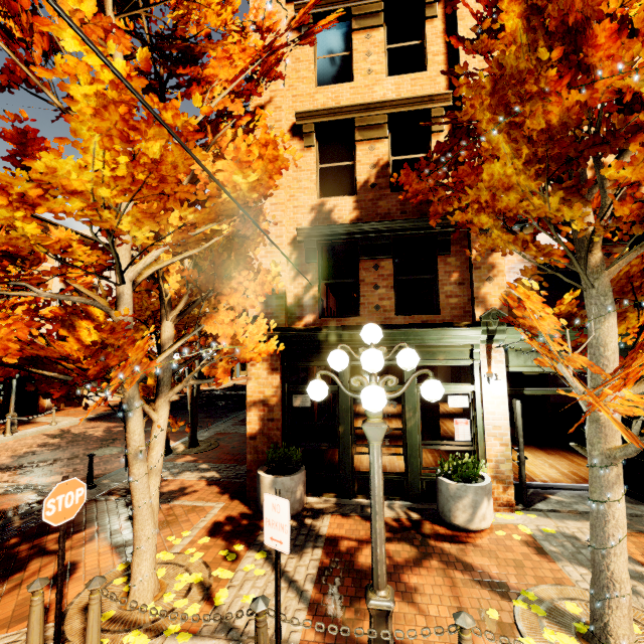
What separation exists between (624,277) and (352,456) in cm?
590

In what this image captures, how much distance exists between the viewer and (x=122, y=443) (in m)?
13.0

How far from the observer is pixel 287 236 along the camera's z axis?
809 cm

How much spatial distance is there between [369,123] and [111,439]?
49.9ft

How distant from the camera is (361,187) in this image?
7902mm

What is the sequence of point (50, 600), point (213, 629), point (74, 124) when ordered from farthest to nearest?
point (50, 600), point (213, 629), point (74, 124)

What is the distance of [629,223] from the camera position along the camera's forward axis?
10.2ft

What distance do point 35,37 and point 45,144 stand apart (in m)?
1.16

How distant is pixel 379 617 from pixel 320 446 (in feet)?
14.4

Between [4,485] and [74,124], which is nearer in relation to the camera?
[74,124]

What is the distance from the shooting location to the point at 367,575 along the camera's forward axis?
4945mm

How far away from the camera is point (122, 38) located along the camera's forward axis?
3178 mm

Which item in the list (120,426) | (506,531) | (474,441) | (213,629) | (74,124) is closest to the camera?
(74,124)

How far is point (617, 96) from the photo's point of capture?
2.99m

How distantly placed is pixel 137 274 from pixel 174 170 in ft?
5.84

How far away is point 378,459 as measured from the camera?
3469mm

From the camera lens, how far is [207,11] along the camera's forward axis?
5.48 m

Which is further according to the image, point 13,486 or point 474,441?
point 13,486

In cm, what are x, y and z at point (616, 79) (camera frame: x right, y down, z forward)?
(263, -216, 287)

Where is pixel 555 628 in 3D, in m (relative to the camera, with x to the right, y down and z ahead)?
(2.84, 3.72, 3.90)

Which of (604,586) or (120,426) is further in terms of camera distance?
(120,426)

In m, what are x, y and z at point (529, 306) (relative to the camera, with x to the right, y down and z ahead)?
(1.87, -0.14, 2.90)

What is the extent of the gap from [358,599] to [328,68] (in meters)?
11.2
